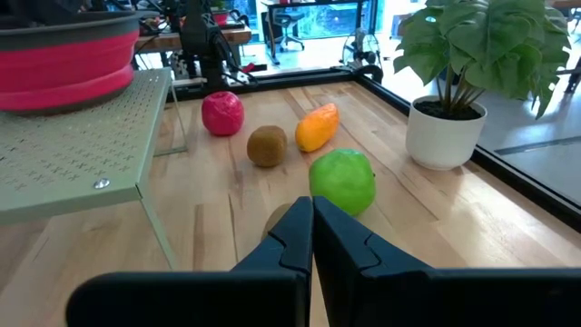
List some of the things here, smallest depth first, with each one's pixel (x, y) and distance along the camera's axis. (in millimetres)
- green metal rack: [100, 155]; 221 mm
- potted plant: [510, 48]; 267 mm
- green apple: [345, 177]; 309 mm
- orange fruit: [320, 125]; 468 mm
- office chair: [287, 20]; 4300 mm

